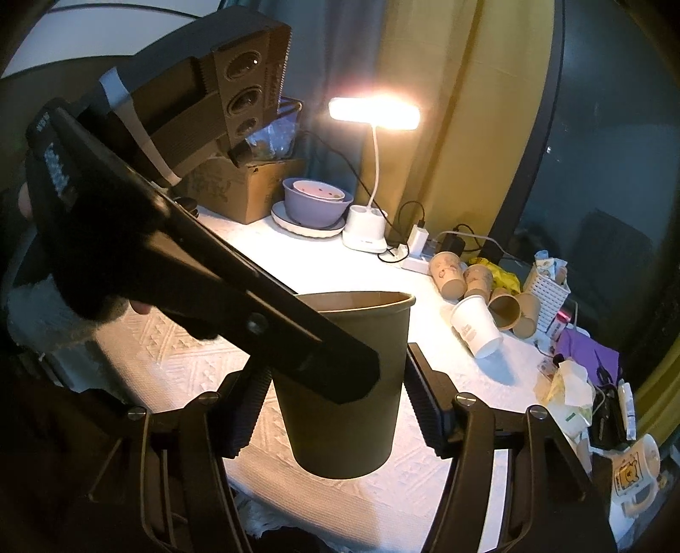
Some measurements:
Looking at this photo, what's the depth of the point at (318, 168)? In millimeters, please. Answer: Around 652 mm.
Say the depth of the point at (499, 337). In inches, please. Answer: Around 12.8 in.
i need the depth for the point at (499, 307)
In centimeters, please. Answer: Around 45.5 cm.
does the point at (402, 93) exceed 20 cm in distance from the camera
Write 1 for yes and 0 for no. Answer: 1
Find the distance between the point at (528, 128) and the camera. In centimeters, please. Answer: Around 36.4 cm.
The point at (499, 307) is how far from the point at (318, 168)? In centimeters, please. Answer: Around 55.1 cm.
